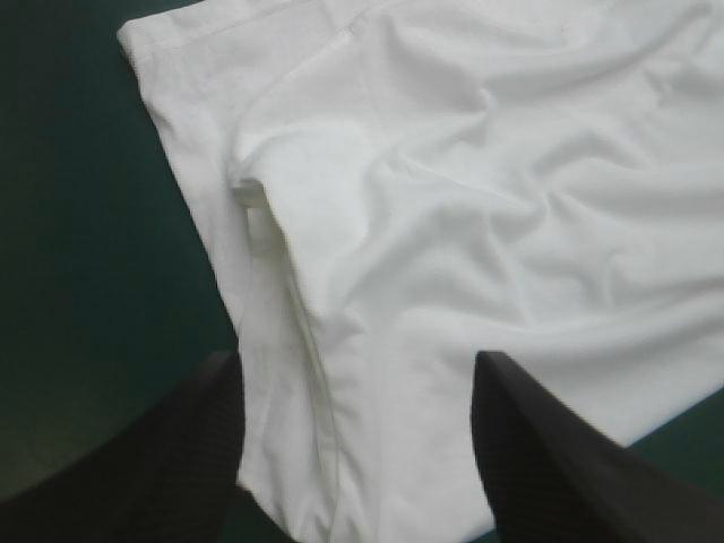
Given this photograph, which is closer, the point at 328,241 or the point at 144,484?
the point at 144,484

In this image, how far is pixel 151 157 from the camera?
31.0 cm

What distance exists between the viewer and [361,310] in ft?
1.008

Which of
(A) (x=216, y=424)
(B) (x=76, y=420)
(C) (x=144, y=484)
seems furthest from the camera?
(B) (x=76, y=420)

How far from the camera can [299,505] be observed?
0.940 ft

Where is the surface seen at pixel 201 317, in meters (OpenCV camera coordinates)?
(-0.083, 0.039, 0.299)

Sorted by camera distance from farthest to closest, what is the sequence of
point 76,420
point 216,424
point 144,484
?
point 76,420 → point 216,424 → point 144,484

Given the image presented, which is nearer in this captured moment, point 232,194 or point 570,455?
point 570,455

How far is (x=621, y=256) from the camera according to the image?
32.8 cm

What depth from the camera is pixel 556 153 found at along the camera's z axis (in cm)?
33.3

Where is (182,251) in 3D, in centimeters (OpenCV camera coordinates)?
(-9.5, 0.4, 30.4)

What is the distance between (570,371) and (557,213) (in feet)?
0.297

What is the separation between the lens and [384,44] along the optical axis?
334 millimetres

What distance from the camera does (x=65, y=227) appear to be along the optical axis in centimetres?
29.8

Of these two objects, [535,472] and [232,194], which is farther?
[232,194]

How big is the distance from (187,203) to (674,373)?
290 millimetres

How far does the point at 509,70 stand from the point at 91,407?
0.298 metres

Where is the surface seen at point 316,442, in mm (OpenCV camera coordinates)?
(-22, 104, 294)

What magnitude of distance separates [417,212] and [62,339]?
0.199 metres

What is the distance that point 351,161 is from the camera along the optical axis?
1.052 feet

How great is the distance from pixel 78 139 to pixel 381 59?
0.176 meters

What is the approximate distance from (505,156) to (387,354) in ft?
0.443

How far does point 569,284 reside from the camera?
322mm
